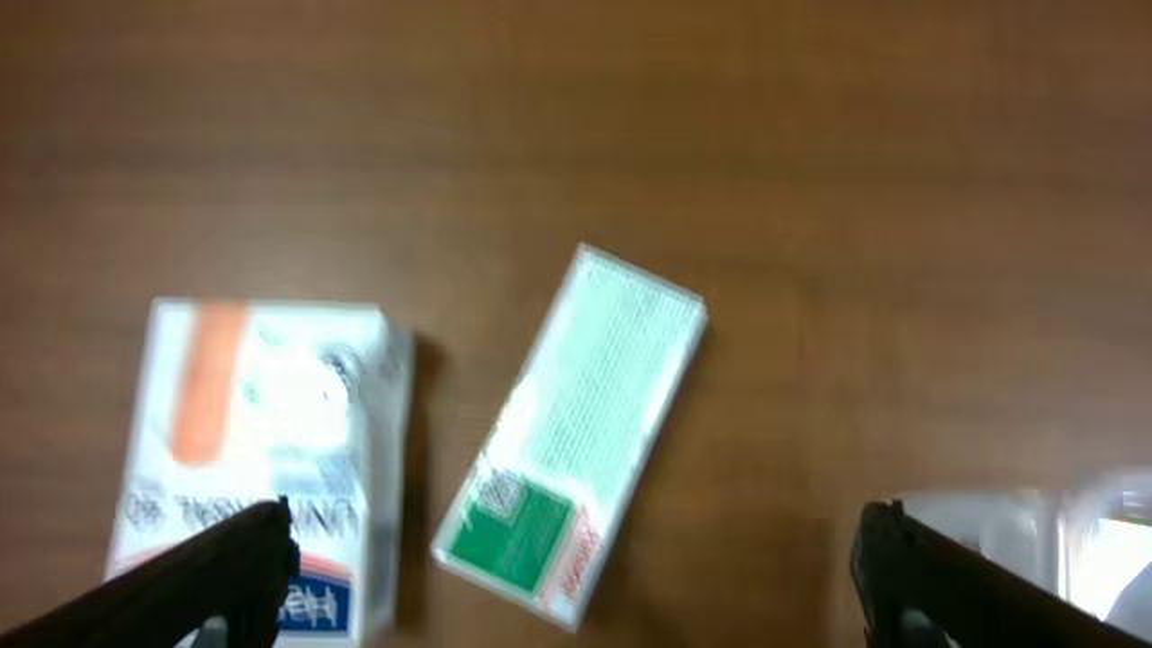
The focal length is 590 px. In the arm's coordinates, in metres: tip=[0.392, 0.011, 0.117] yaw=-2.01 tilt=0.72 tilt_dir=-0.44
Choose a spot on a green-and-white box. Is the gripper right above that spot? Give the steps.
Green-and-white box: pixel (567, 429)
Going straight down, the gripper lands at: (574, 508)
Error right in the picture ~ -0.002 m
Error up in the picture ~ 0.026 m
Picture right, in the arm's axes = (cos(yaw), sin(yaw)) = (cos(-2.01), sin(-2.01)) = (-0.425, -0.905)
Picture up, in the arm's axes = (-sin(yaw), cos(yaw)) = (0.905, -0.425)
Move = error right * picture right + error up * picture up = -0.002 * (-0.425, -0.905) + 0.026 * (0.905, -0.425) = (0.024, -0.009) m
Goal = tip + move = (0.392, 0.011) + (0.024, -0.009) = (0.416, 0.002) m
Distance to move = sqrt(0.024**2 + (-0.009)**2) = 0.026 m
Lined up (within 0.02 m)? 0.026 >= 0.02, so no
